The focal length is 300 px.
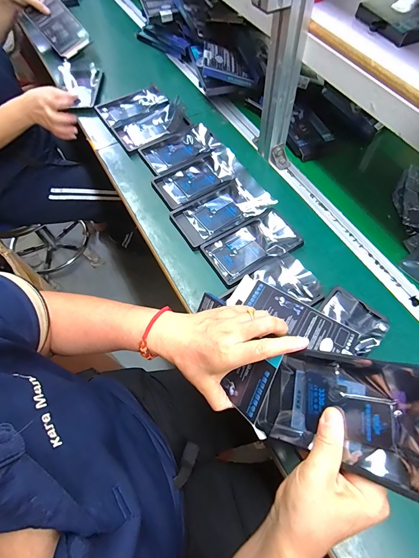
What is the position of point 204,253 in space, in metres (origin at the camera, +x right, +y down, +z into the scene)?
(-0.008, -0.044, 0.517)

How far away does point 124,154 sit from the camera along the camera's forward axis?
663mm

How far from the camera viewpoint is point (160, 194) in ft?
1.976

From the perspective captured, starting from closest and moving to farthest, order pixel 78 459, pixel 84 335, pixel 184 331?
pixel 78 459 < pixel 184 331 < pixel 84 335

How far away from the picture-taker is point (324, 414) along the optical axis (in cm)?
26.5

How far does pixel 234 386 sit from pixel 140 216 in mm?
362

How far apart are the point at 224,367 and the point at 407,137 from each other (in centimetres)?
37.4

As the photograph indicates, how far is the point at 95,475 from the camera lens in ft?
0.821

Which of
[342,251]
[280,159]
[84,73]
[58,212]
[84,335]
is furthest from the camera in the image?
[58,212]

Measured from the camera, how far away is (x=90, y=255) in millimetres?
1305

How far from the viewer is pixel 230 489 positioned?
53.5 cm

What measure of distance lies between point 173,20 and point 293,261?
730 millimetres

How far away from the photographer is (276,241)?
1.720 feet

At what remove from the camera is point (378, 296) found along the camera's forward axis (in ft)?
1.552

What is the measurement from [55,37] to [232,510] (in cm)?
118.0

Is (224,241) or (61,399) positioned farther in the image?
(224,241)

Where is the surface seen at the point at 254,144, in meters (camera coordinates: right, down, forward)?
(0.099, -0.291, 0.650)

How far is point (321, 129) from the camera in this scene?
647 millimetres

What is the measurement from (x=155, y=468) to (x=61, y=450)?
185 millimetres

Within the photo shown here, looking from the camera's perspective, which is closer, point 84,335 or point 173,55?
point 84,335

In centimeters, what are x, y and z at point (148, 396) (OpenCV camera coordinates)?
(-10.4, 20.2, 51.6)

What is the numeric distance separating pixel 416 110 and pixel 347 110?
35.9 centimetres
